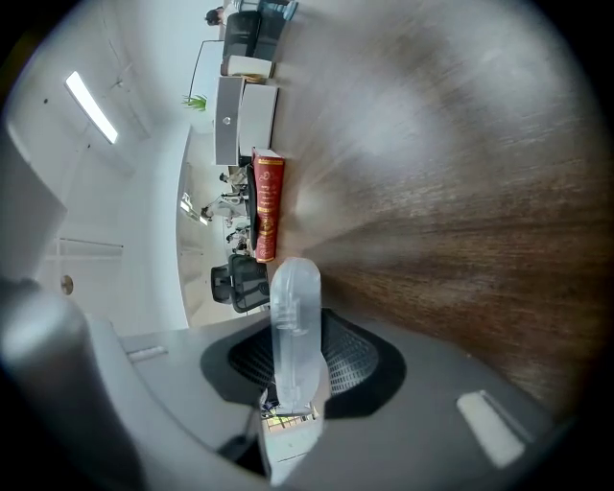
Question: distance camera pixel column 369, row 174
Roughly is fine.
Answer: 3 in

Question: Guess how far the red book at column 267, row 206 is from the lens. Roughly is fine.
Answer: 11 in

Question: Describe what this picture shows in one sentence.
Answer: A sideways fisheye view from a gripper shows a brown tabletop with a thick red book and a translucent object near the gripper, with chairs, people and white walls in the background.

Question: What's the z-distance of pixel column 278, row 170 from the camera? Roughly is fine.
Answer: 9 in

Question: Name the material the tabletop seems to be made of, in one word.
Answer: Wood

